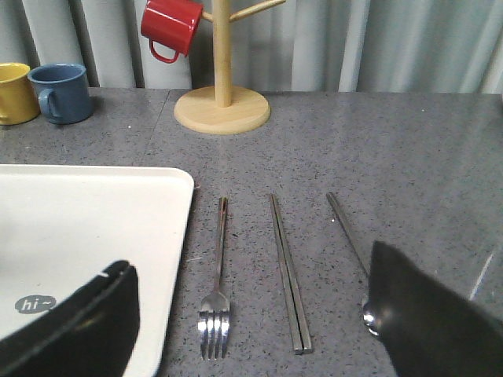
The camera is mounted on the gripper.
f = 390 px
To reach the slim silver utensil at x=214, y=325, how far do I go left or right, up or down, forward or back? In cm, please.
Answer: 3.1 to the left; 14.1 down; 14.5 forward
Along the direction of approach, how far does the fork handle lie ahead of the tips? In cm, please.
Answer: 29.0
The gripper tips — how far from the tray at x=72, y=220? In cm, please.
Answer: 33.7
How far apart sideways are the gripper tips and the fork handle, and in what direction? In cm, please.
Answer: 3.4 to the left
